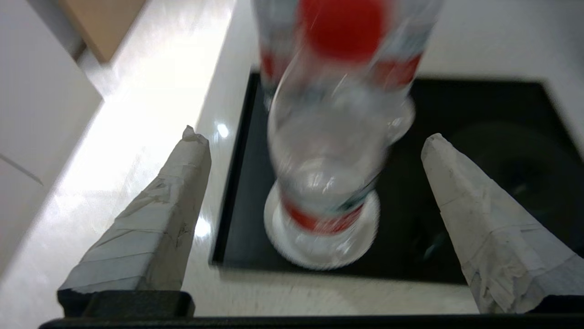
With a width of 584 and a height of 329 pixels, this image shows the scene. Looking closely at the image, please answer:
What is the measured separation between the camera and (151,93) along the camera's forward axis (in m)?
1.542

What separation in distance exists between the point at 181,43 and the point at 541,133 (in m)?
1.865

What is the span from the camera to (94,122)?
1.426 metres

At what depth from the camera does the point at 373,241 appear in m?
0.250

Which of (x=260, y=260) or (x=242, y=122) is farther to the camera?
(x=242, y=122)

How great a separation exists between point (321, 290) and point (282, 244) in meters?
0.048

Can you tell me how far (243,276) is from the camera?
239 millimetres

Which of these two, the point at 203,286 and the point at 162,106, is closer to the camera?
the point at 203,286

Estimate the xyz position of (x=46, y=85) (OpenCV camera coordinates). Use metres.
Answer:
(-1.006, -0.326, 1.177)

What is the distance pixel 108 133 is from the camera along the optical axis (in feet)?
4.573

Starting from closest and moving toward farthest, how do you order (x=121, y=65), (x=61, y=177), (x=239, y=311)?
(x=239, y=311)
(x=61, y=177)
(x=121, y=65)

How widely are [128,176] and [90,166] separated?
19.2 cm

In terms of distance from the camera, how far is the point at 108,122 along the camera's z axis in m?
1.433

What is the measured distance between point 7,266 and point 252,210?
52.06 inches

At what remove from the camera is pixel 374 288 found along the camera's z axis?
234 millimetres

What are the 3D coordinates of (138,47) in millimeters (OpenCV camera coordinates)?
(-934, -706, 1745)

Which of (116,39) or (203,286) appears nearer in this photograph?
(203,286)

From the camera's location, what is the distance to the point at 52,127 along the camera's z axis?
3.998 ft

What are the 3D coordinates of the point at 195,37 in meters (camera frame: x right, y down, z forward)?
(-0.605, -0.783, 1.790)

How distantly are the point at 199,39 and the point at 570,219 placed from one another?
1.924 m

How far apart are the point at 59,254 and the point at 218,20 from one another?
1.544 m

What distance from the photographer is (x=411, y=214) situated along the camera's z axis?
26.2 centimetres

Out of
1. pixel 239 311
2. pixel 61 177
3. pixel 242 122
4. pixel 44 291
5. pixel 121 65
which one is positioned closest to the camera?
pixel 239 311
